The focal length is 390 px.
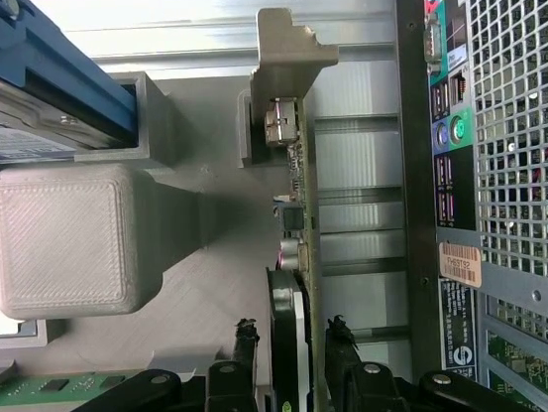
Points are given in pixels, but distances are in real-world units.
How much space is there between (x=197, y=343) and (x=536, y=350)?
16.0 centimetres

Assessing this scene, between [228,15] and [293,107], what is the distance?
0.116 meters

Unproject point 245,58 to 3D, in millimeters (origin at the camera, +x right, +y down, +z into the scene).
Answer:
(-16, -81, 217)

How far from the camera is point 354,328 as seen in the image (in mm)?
219

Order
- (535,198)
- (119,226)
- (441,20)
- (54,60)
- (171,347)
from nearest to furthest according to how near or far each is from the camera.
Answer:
(119,226) < (54,60) < (535,198) < (441,20) < (171,347)

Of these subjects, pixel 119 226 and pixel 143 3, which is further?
pixel 143 3

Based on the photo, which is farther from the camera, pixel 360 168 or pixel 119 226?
pixel 360 168

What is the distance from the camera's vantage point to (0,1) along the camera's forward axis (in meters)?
0.082

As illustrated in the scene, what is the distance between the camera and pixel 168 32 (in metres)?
0.216

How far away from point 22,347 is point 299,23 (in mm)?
232

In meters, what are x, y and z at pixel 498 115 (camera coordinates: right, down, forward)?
(0.085, -0.034, 0.147)

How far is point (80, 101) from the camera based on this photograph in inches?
4.83

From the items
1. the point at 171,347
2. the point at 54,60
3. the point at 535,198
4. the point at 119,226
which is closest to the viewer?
the point at 119,226

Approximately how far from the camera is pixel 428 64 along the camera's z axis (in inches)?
7.70

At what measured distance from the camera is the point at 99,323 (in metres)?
0.207

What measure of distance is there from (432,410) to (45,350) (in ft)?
0.654

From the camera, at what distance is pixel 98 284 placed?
70 millimetres

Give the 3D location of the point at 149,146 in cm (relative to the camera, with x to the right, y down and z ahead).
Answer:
(-5.4, -2.6, 17.1)

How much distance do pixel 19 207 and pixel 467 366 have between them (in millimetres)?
216

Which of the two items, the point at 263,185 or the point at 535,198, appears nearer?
the point at 535,198

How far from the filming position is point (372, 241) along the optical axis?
0.717 feet

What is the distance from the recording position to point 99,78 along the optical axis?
0.135 m

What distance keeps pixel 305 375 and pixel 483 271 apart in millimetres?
88
